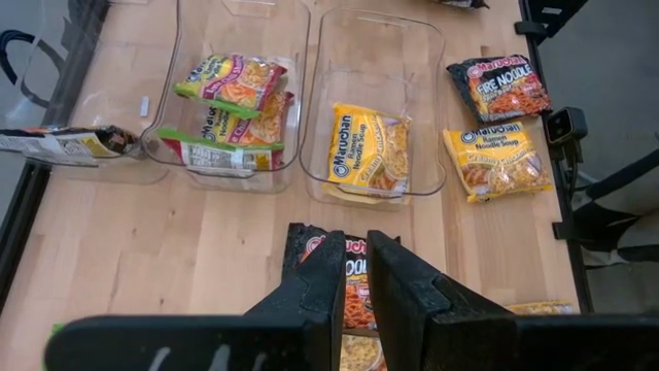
Q1. side-to-side offset of the yellow packet near x=495, y=158 from fingertips
Use a full sentence.
A1. For the fingers to line up with the yellow packet near x=495, y=158, the hand should shift 22.2 centimeters right.

Q2. side-to-side offset of the green packet near x=204, y=155 from fingertips
Use a full sentence.
A2. For the fingers to line up with the green packet near x=204, y=155, the hand should shift 14.1 centimeters left.

Q3. The green packet near x=204, y=155: how far in front of the fingers, along the direction the hand points? Use a full sentence.
A3. Moving straight along its axis, the tool tip reaches the level of the green packet near x=204, y=155 after 23.3 centimeters.

Q4. Still short of the yellow packet near x=495, y=158 after the jaws advance 20 centimeters straight ahead? True or false?
A4. true

